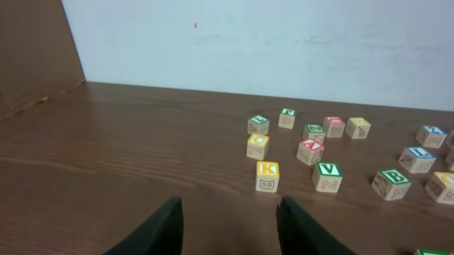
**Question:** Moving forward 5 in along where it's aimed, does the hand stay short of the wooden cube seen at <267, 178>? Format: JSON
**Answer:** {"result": true}

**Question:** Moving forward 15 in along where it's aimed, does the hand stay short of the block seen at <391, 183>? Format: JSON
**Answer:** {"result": false}

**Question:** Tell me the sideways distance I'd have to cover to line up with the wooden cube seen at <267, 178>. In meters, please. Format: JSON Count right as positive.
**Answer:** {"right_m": 0.05}

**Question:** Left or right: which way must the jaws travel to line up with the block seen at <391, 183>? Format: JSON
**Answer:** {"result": "right"}

